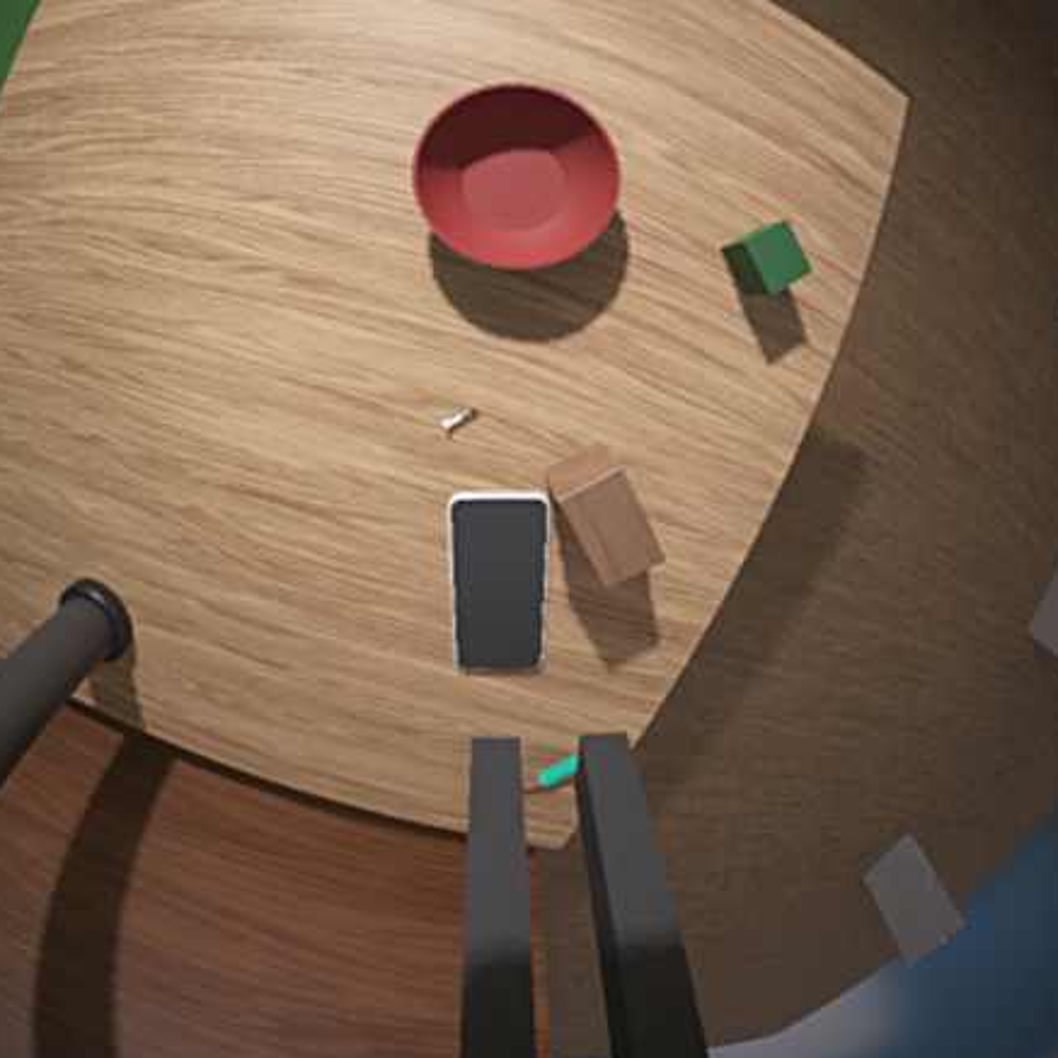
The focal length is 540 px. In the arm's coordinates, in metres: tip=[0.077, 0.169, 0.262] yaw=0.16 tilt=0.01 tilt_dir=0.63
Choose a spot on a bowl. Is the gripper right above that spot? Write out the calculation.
Bowl: at (516, 175)
Going straight down, the gripper lands at: (503, 439)
Offset right in the image ≈ 0.013 m
Offset up in the image ≈ 0.191 m
Image right, in the arm's axes = (cos(yaw), sin(yaw)) = (cos(0.16), sin(0.16)) = (0.987, 0.159)
Image up, in the arm's axes = (-sin(yaw), cos(yaw)) = (-0.159, 0.987)
Move = offset right * image right + offset up * image up = 0.013 * (0.987, 0.159) + 0.191 * (-0.159, 0.987) = (-0.018, 0.191) m
Target = tip + move = (0.077, 0.169) + (-0.018, 0.191) = (0.059, 0.360) m
Distance to move = sqrt((-0.018)^2 + 0.191^2) = 0.192 m
Lined up (within 0.02 m)? 0.192 >= 0.02, so no
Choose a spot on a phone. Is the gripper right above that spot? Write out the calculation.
Phone: at (499, 579)
Going straight down, the gripper lands at: (503, 439)
Offset right in the image ≈ -0.004 m
Offset up in the image ≈ -0.109 m
Image right, in the arm's axes = (cos(yaw), sin(yaw)) = (cos(0.16), sin(0.16)) = (0.987, 0.159)
Image up, in the arm's axes = (-sin(yaw), cos(yaw)) = (-0.159, 0.987)
Move = offset right * image right + offset up * image up = -0.004 * (0.987, 0.159) + (-0.109) * (-0.159, 0.987) = (0.013, -0.108) m
Target = tip + move = (0.077, 0.169) + (0.013, -0.108) = (0.090, 0.061) m
Distance to move = sqrt(0.013^2 + (-0.108)^2) = 0.109 m
Lined up (within 0.02 m)? 0.109 >= 0.02, so no
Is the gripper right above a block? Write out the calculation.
Block: at (604, 514)
Going straight down, the gripper lands at: (503, 439)
Offset right in the image ≈ 0.061 m
Offset up in the image ≈ -0.032 m
Image right, in the arm's axes = (cos(yaw), sin(yaw)) = (cos(0.16), sin(0.16)) = (0.987, 0.159)
Image up, in the arm's axes = (-sin(yaw), cos(yaw)) = (-0.159, 0.987)
Move = offset right * image right + offset up * image up = 0.061 * (0.987, 0.159) + (-0.032) * (-0.159, 0.987) = (0.065, -0.022) m
Target = tip + move = (0.077, 0.169) + (0.065, -0.022) = (0.142, 0.147) m
Distance to move = sqrt(0.065^2 + (-0.022)^2) = 0.069 m
Lined up (within 0.02 m)? 0.069 >= 0.02, so no
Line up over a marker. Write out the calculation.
Marker: at (553, 773)
Going straight down, the gripper lands at: (503, 439)
Offset right in the image ≈ 0.046 m
Offset up in the image ≈ -0.324 m
Image right, in the arm's axes = (cos(yaw), sin(yaw)) = (cos(0.16), sin(0.16)) = (0.987, 0.159)
Image up, in the arm's axes = (-sin(yaw), cos(yaw)) = (-0.159, 0.987)
Move = offset right * image right + offset up * image up = 0.046 * (0.987, 0.159) + (-0.324) * (-0.159, 0.987) = (0.097, -0.312) m
Target = tip + move = (0.077, 0.169) + (0.097, -0.312) = (0.174, -0.143) m
Distance to move = sqrt(0.097^2 + (-0.312)^2) = 0.327 m
Lined up before moving (within 0.02 m)? 0.327 >= 0.02, so no
